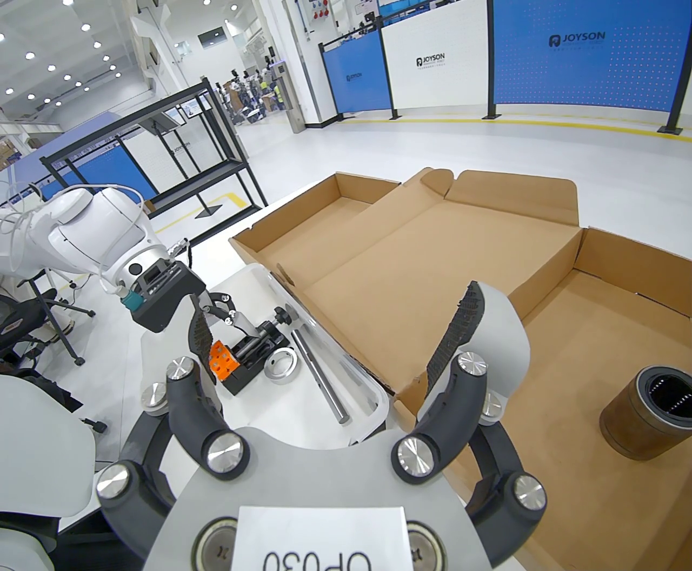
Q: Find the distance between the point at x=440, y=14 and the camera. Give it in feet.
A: 7.5 feet
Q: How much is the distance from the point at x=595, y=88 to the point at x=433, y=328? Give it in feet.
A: 9.4 feet
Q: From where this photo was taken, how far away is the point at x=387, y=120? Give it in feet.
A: 11.0 feet
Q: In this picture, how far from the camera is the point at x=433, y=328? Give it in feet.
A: 0.9 feet
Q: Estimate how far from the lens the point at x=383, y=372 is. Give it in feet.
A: 0.8 feet
